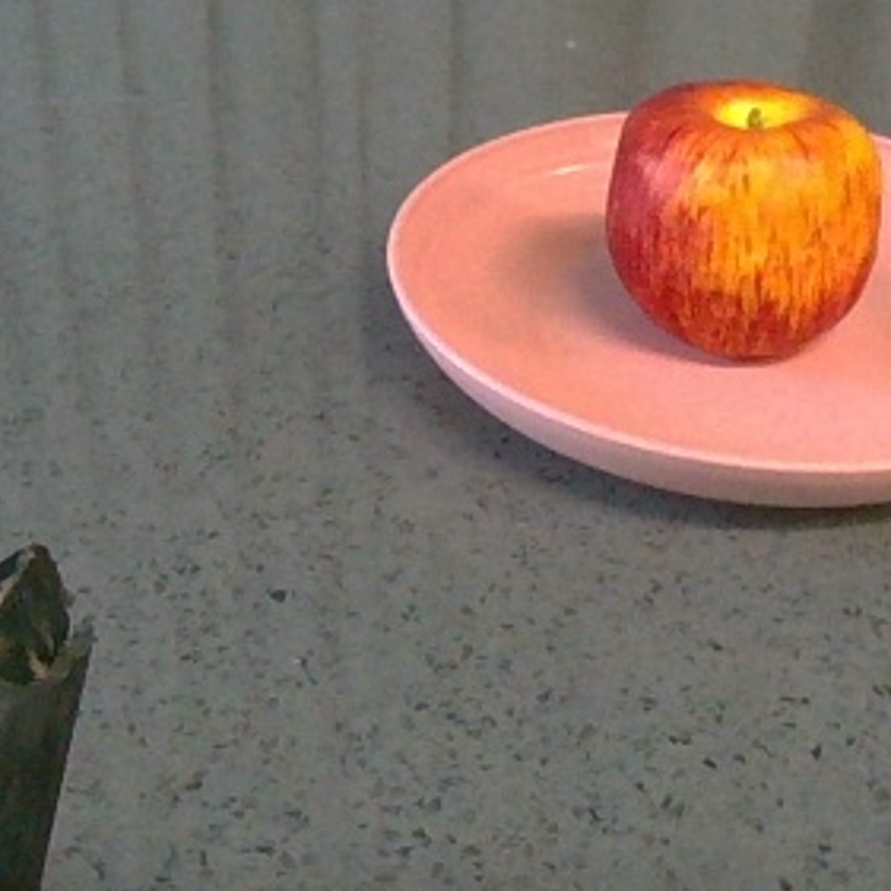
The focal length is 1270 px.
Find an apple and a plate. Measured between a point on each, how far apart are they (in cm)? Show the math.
Apple: pixel (746, 220), depth ≈ 30.2 cm
Plate: pixel (527, 344), depth ≈ 34.3 cm
Gap in the image plane ≈ 5.9 cm
Depth gap = 34.3 - 30.2 = 4.1 cm
Total distance = √(gap in the image plane² + depth gap²) = √(5.9² + 4.1²) = 7.2 cm
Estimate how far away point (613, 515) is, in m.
0.288
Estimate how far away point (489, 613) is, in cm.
26.1
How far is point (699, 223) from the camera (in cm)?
30.6
